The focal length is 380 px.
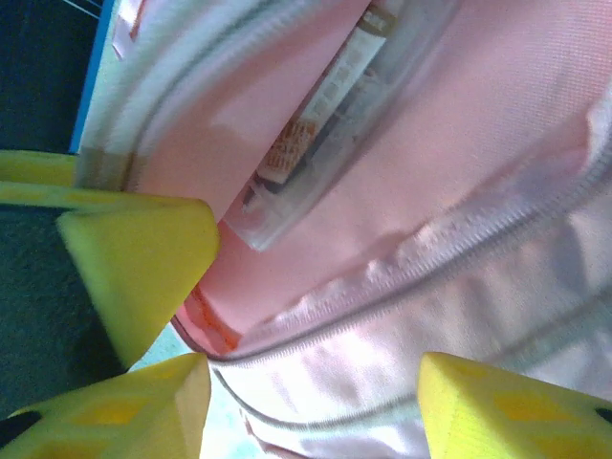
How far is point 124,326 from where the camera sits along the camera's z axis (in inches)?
3.01

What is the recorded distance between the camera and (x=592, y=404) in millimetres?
64

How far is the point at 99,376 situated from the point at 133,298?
0.057ft

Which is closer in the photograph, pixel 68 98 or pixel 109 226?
pixel 109 226

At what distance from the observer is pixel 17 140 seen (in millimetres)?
594

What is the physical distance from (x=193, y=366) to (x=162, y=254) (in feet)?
0.09

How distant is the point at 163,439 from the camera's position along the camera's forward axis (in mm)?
67

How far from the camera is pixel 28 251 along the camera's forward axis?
0.06 metres

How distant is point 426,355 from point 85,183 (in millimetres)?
93

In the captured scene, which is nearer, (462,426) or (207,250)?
(462,426)

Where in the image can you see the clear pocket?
(287,187)

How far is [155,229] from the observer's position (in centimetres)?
8.2

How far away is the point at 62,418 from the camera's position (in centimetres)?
6.3

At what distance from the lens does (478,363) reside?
0.265ft

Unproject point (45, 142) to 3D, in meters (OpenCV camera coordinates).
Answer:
(-0.441, -0.152, 0.624)

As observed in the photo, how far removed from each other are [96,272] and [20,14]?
0.71 meters

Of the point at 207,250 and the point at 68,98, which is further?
the point at 68,98

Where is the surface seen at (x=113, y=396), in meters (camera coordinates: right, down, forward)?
(-0.037, 0.031, 0.071)
